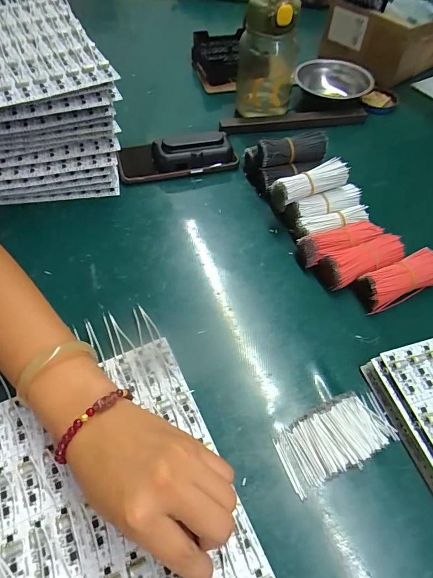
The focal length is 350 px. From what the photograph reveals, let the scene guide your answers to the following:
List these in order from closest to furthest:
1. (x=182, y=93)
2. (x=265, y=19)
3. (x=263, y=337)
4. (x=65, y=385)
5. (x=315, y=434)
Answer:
(x=65, y=385), (x=315, y=434), (x=263, y=337), (x=265, y=19), (x=182, y=93)

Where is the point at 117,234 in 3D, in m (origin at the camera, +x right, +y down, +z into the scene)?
(-0.118, -0.066, 0.417)

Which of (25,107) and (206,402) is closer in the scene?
(206,402)

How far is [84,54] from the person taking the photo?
410 mm

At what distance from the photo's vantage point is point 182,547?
0.202m

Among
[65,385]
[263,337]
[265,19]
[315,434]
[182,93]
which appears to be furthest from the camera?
[182,93]

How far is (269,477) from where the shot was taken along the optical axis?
274 mm

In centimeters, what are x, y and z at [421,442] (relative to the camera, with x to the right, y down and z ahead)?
(16.3, 12.2, 27.7)

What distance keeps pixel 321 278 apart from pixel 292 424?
0.160m

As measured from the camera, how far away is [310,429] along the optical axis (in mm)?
288

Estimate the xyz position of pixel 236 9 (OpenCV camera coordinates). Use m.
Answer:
(0.048, -0.663, 0.828)

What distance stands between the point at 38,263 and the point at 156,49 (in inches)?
38.11

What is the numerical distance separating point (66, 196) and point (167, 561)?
40.1 cm

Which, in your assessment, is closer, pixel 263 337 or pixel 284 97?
pixel 263 337

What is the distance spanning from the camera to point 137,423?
238mm

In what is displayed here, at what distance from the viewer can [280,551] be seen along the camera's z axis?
24.6 centimetres

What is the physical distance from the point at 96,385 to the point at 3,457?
9.7 centimetres

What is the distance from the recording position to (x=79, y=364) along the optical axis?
0.853ft

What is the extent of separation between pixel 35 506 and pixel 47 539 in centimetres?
2.4

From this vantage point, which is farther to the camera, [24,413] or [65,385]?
[24,413]

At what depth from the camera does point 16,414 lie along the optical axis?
28.5 cm

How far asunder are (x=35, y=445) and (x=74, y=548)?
0.263 ft

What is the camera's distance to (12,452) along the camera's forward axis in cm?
27.2
